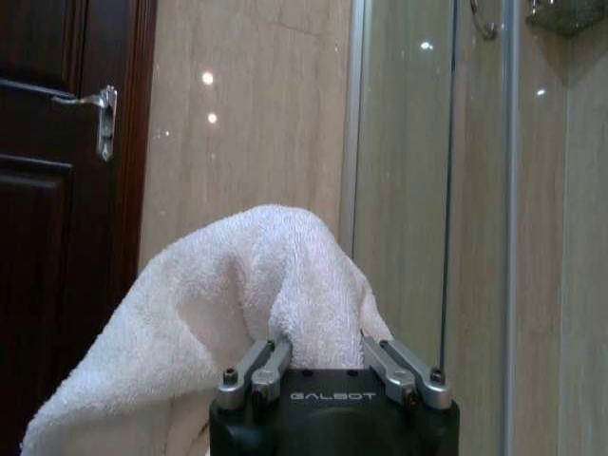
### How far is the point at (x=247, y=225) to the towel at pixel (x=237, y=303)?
~0.04 meters

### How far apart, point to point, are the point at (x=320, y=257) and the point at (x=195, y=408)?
~0.09 meters

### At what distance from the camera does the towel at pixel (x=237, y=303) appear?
~0.18 meters

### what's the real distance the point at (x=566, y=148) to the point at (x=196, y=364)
~1.42 meters

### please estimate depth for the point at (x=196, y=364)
~0.17 meters

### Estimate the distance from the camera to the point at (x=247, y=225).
~0.19 meters

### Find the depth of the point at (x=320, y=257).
~0.18 meters

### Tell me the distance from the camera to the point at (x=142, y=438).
~0.16 meters

